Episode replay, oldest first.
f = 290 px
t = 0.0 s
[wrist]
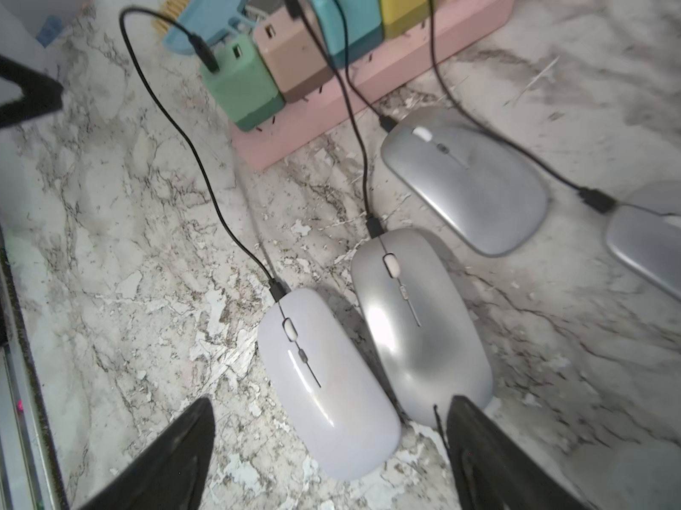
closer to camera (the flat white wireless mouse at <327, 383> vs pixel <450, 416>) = pixel <450, 416>
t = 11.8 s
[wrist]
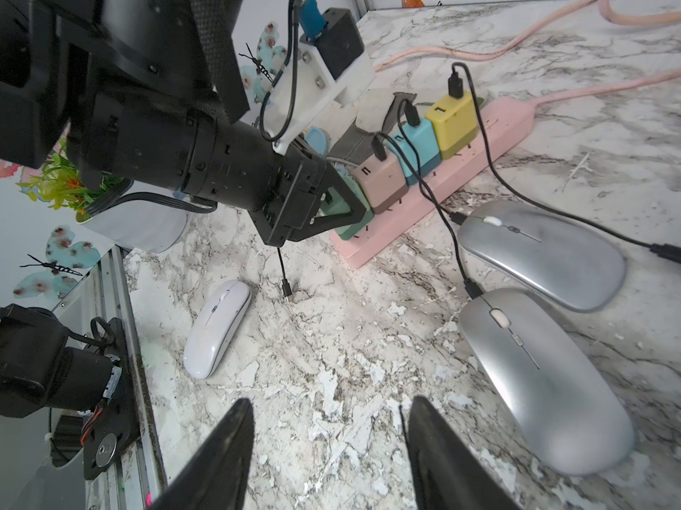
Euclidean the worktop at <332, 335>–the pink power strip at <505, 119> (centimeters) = 26.1
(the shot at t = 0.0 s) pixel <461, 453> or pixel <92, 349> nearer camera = pixel <461, 453>
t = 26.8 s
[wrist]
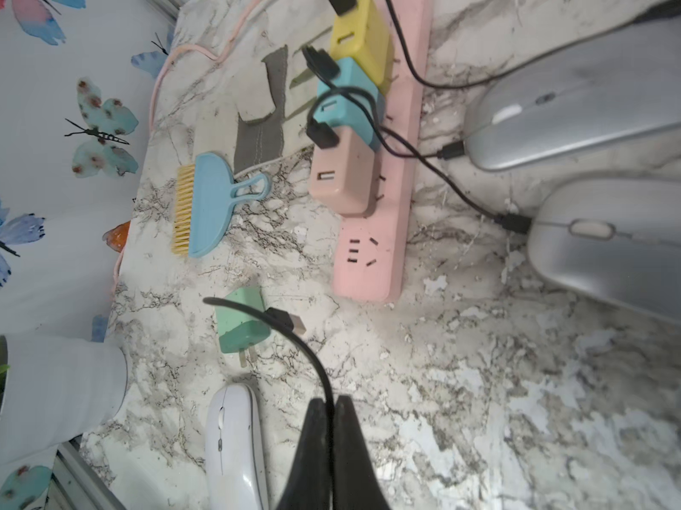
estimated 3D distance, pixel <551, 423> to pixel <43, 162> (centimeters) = 64.0
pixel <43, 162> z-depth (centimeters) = 39.8
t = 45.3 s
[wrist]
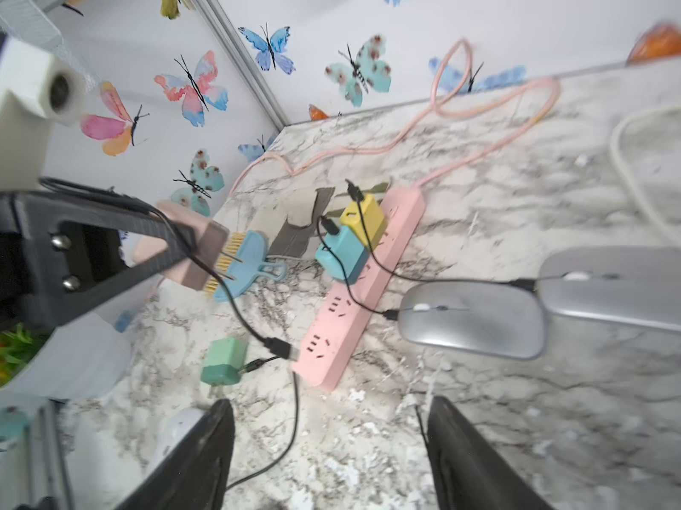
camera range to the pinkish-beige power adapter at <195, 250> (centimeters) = 15.7
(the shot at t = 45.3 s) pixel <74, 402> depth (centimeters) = 45.5
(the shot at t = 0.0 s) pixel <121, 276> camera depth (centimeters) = 25.3
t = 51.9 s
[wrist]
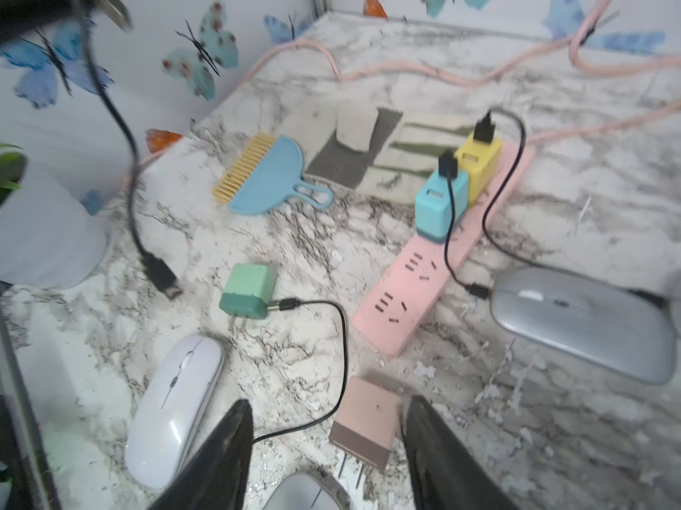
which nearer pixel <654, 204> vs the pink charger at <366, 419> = pink charger at <366, 419>
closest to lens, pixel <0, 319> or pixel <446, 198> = pixel <446, 198>
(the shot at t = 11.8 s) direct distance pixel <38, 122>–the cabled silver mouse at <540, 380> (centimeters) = 29.4
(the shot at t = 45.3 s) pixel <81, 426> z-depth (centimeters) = 41.1
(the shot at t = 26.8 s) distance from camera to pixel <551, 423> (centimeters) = 15.7
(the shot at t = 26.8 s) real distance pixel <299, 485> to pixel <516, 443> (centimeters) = 15.2
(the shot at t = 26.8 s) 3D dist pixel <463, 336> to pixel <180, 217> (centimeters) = 33.7
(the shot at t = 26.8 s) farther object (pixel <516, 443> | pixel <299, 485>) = pixel <516, 443>
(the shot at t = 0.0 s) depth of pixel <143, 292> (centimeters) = 24.3
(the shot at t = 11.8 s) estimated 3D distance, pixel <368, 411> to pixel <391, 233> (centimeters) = 15.6
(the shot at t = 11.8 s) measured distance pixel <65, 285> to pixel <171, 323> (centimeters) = 34.9
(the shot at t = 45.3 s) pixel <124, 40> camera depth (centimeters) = 49.9
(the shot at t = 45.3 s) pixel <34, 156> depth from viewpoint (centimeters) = 15.2
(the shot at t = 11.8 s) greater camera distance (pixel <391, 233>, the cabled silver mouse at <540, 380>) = pixel <391, 233>
